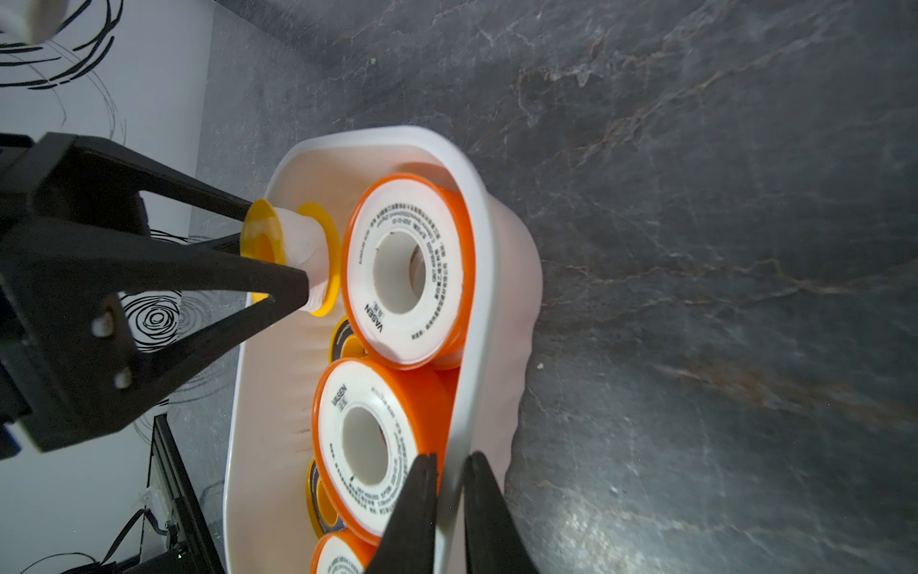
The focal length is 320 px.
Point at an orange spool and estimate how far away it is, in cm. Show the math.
Position in the image: (380, 411)
Edges: (362, 538), (388, 368)
Size in the image = √((388 - 362)² + (538 - 368)²) = 172 px
Physical size ≈ 7.2 cm
Depth = focal length × physical size / size in the image = 320 × 7.2 / 172 = 13.4 cm
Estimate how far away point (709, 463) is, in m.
0.11
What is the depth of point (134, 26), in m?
0.48
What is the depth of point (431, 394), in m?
0.13
